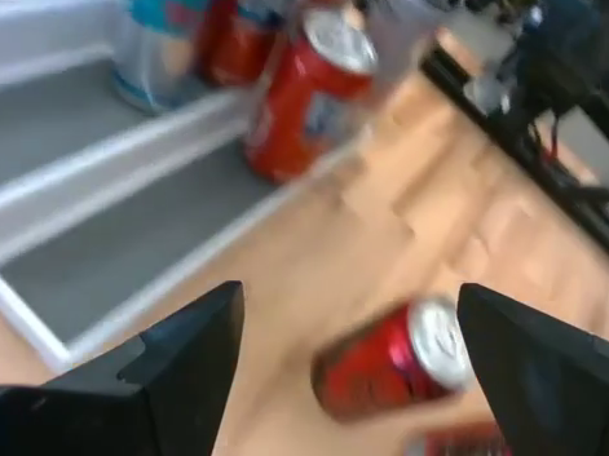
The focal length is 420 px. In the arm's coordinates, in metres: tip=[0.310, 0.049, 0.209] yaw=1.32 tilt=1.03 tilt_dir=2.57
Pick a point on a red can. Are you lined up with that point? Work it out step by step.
Red can: at (395, 359)
Going straight down, the gripper lands at: (175, 426)
Error right in the picture ≈ 0.094 m
Error up in the picture ≈ 0.026 m
Picture right, in the arm's axes = (cos(yaw), sin(yaw)) = (cos(1.32), sin(1.32)) = (0.248, 0.969)
Picture up, in the arm's axes = (-sin(yaw), cos(yaw)) = (-0.969, 0.248)
Move = error right × picture right + error up × picture up = 0.094 × (0.248, 0.969) + 0.026 × (-0.969, 0.248) = (-0.002, 0.098) m
Target = tip + move = (0.310, 0.049) + (-0.002, 0.098) = (0.308, 0.147) m
Distance to move = √((-0.002)² + 0.098²) = 0.098 m
Lined up (within 0.02 m)? 0.098 ≥ 0.02, so no
